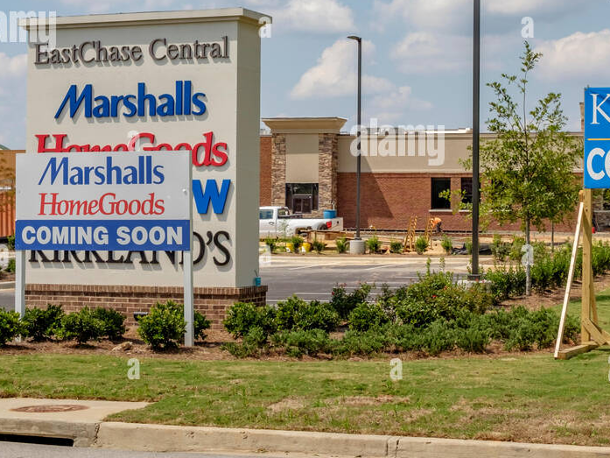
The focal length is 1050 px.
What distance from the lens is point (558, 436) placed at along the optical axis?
8.49 m

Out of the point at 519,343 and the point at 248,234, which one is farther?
the point at 248,234

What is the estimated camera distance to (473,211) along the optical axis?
2138 cm

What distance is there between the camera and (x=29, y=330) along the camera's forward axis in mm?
14488

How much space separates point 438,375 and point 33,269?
8000mm

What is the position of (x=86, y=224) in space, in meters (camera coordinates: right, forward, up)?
(-3.10, 15.33, 0.07)

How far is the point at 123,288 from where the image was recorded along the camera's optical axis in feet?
53.3

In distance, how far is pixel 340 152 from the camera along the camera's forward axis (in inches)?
2193

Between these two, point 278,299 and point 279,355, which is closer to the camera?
point 279,355

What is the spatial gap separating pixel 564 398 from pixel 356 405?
6.55 ft

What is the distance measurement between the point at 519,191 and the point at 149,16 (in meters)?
8.21

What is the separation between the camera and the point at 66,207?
1545cm

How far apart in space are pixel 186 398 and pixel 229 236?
5505 millimetres

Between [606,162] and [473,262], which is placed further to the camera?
[473,262]

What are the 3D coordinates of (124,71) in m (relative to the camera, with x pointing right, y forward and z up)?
(-2.75, 16.32, 2.42)

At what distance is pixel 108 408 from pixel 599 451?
4.62 metres

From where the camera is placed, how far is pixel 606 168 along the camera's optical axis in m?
13.4

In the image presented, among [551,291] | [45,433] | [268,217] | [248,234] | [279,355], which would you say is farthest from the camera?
[268,217]

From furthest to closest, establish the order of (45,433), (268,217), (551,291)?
(268,217) → (551,291) → (45,433)

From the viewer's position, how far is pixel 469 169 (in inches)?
2053

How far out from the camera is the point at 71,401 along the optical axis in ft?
34.9

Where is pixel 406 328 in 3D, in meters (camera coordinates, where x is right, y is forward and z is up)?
(1.34, 13.87, -1.31)

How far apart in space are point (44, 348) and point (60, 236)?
6.37ft
